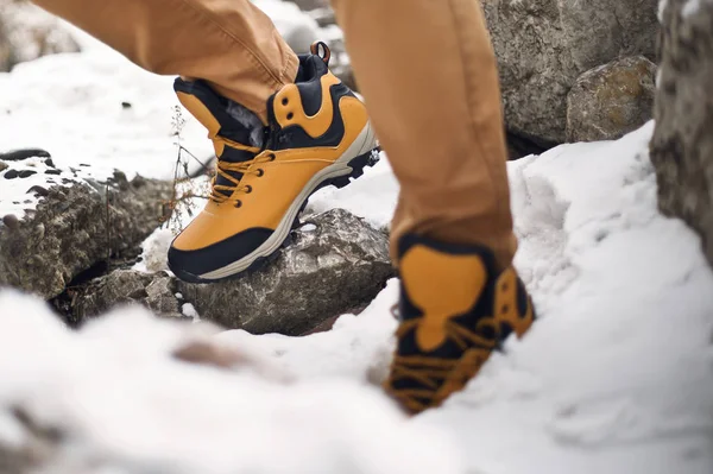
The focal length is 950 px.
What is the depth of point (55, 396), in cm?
77.2
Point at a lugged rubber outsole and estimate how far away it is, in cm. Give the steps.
Location: (296, 225)
Endpoints: (187, 282), (379, 151)
Apparent span = √((379 - 187)² + (282 - 151)²) = 232 px
Actual span ≈ 28.9 cm
Distance from the camera = focal length × actual span / apparent span = 950 × 28.9 / 232 = 118.3 cm
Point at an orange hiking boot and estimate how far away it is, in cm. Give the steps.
Location: (271, 171)
Endpoints: (181, 278), (342, 86)
Apparent span = √((342 - 181)² + (278 - 86)²) = 251 px
Actual span ≈ 28.9 cm
Distance from the camera = focal length × actual span / apparent span = 950 × 28.9 / 251 = 109.4 cm
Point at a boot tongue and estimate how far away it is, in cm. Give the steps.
Location: (222, 125)
Endpoints: (181, 79), (247, 160)
Apparent span = √((247 - 181)² + (160 - 79)²) = 104 px
Actual span ≈ 11.9 cm
Distance from the camera = focal length × actual span / apparent span = 950 × 11.9 / 104 = 108.7 cm
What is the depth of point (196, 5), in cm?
100.9
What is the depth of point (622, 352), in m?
0.784
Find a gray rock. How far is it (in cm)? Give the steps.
Location: (302, 280)
Endpoints: (204, 318), (387, 245)
Apparent span = √((387 - 204)² + (318 - 245)²) = 197 px
Actual span ≈ 23.8 cm
Distance from the camera = focal length × actual span / apparent span = 950 × 23.8 / 197 = 114.8 cm
